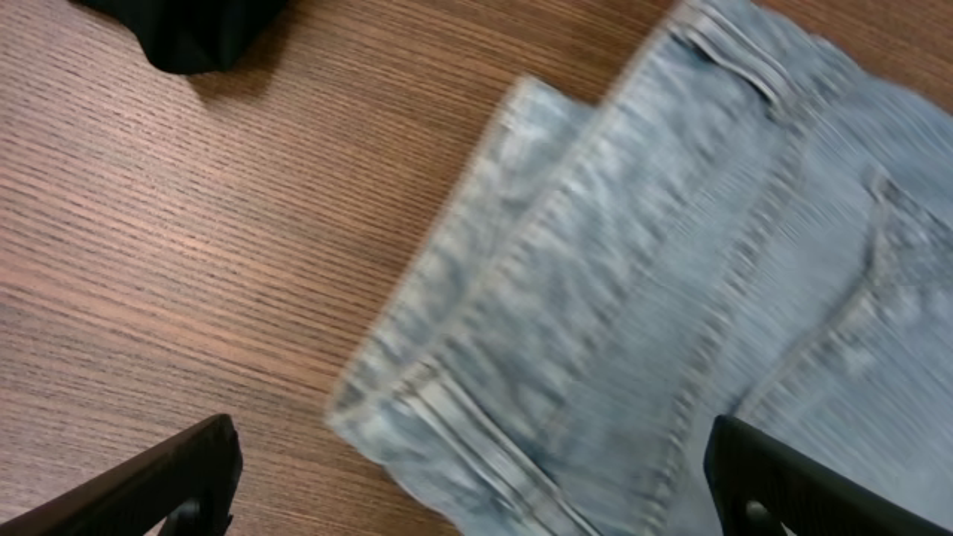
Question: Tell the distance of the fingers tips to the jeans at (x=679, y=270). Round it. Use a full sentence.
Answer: From the fingertips, the distance to the jeans at (x=679, y=270) comes to 0.12 m.

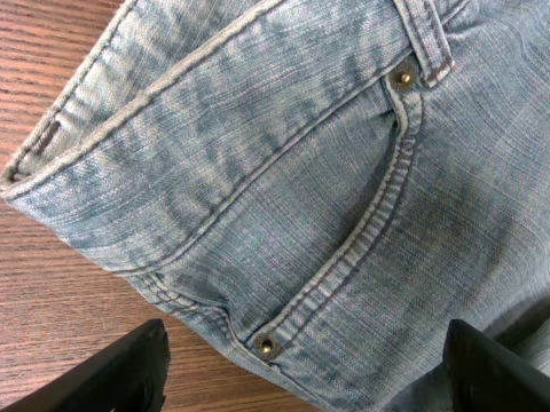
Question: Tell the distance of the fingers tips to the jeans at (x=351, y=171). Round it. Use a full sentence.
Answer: From the fingertips, the distance to the jeans at (x=351, y=171) comes to 0.07 m.

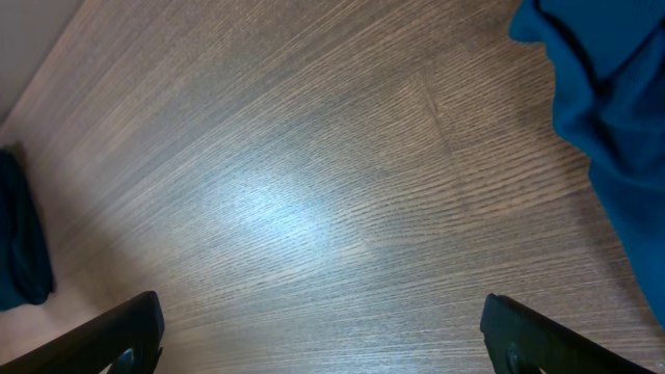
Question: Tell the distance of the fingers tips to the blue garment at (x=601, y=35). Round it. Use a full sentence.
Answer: From the fingertips, the distance to the blue garment at (x=601, y=35) comes to 0.15 m.

